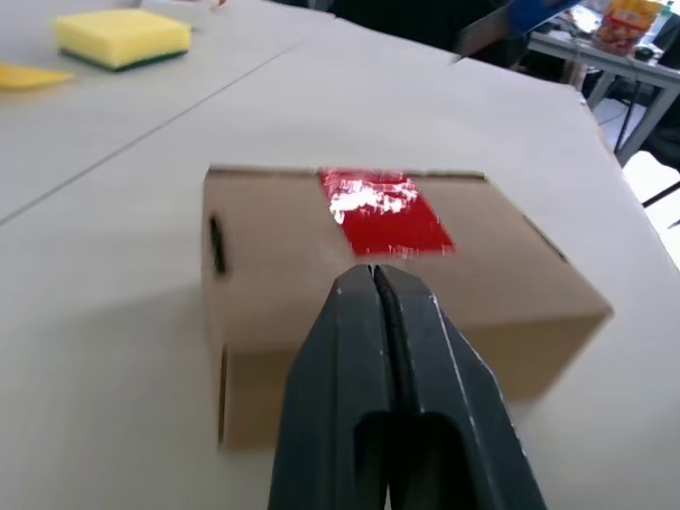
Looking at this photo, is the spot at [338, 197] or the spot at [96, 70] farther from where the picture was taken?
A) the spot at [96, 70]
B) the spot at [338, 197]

A

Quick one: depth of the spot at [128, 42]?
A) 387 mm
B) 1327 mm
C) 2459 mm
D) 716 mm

A

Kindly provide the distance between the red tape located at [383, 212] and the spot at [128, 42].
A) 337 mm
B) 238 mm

A

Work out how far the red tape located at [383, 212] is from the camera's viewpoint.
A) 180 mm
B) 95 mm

A

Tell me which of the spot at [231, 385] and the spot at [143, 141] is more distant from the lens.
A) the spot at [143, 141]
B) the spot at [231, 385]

A

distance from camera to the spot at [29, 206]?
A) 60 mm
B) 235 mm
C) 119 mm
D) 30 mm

B

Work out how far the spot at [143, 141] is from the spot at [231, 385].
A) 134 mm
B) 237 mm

B

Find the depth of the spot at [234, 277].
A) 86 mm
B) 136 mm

B

